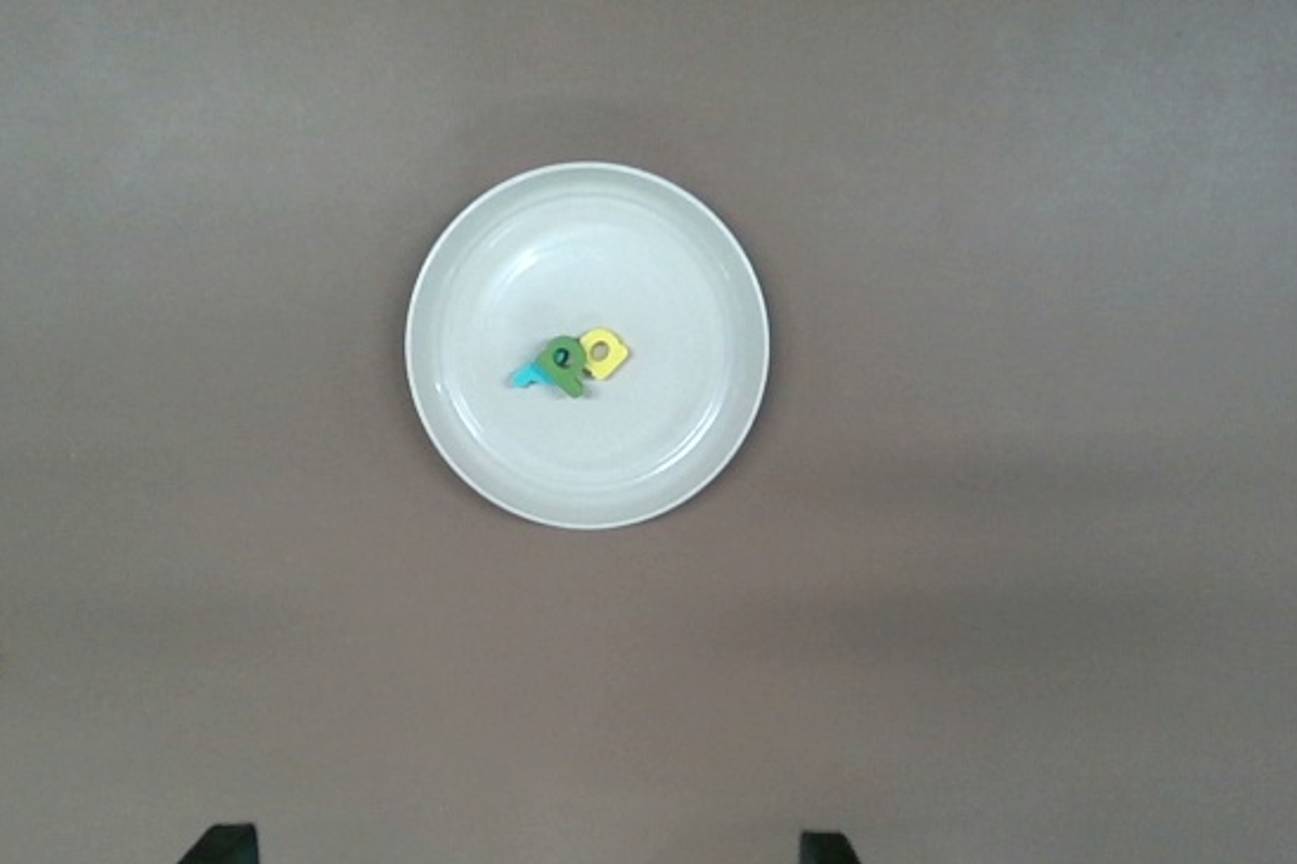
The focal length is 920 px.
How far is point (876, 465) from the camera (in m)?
0.540
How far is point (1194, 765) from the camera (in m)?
0.591
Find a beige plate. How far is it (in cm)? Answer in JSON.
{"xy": [521, 252], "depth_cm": 50.5}
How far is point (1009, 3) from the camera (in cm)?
47.2
